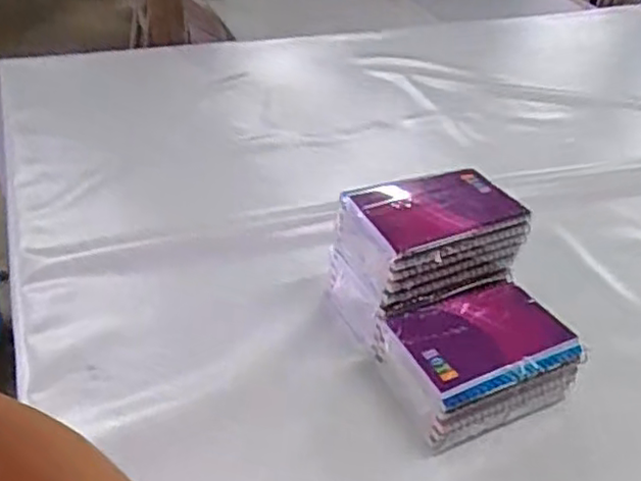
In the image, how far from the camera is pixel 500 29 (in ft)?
4.346

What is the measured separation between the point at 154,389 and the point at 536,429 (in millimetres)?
301

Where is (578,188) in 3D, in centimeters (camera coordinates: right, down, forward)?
(31.3, -6.4, 82.4)

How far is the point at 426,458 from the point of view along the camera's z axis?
504mm

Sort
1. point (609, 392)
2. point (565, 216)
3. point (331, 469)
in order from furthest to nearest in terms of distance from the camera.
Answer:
point (565, 216), point (609, 392), point (331, 469)

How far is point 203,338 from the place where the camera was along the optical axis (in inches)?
23.29

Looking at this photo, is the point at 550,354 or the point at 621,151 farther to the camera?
the point at 621,151

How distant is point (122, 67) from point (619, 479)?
0.885 metres

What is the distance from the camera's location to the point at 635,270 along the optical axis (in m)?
0.708

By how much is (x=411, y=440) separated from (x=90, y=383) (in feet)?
0.846

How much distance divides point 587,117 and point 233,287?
24.93 inches

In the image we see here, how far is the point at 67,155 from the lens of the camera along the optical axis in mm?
865

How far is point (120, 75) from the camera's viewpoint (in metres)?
1.043

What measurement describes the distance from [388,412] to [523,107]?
62.8cm

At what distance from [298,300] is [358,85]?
21.17 inches

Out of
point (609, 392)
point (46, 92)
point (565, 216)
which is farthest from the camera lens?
point (46, 92)

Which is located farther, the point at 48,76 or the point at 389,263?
the point at 48,76

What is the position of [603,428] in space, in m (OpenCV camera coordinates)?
(0.224, 0.149, 0.538)

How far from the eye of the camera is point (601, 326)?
619mm

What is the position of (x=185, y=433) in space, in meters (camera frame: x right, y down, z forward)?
(-0.103, 0.148, 0.520)

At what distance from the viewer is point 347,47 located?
1.207 m

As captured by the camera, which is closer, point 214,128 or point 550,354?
point 550,354

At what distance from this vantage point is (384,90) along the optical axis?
1.058m
